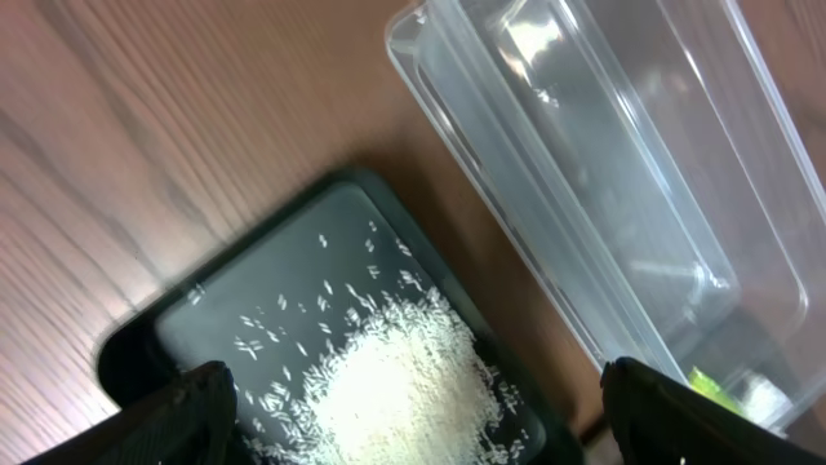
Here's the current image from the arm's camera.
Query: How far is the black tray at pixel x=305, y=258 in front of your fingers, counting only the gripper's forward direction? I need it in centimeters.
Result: Around 16.7 cm.
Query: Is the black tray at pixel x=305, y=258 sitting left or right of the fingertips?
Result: Left.
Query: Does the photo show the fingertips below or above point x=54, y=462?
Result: Above.
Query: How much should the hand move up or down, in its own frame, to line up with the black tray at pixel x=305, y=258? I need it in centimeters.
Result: 6.3 cm down.
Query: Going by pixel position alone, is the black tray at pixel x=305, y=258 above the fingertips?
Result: Yes.
